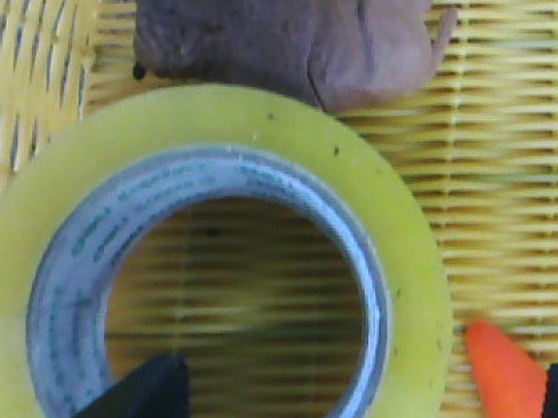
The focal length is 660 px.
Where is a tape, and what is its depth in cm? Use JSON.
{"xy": [166, 150], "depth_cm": 15.6}
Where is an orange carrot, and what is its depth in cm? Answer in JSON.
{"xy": [510, 379], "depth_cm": 18.7}
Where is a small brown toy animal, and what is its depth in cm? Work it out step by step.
Position in the image: (270, 28)
Endpoints: (136, 27), (454, 27)
Span in pixels = 454 - 136 = 318 px
True span ≈ 9.6 cm
Depth = focal length * true span / span in pixels = 660 * 9.6 / 318 = 19.9 cm
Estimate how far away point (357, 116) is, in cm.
20.8
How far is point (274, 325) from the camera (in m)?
0.20
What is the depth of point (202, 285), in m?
0.20
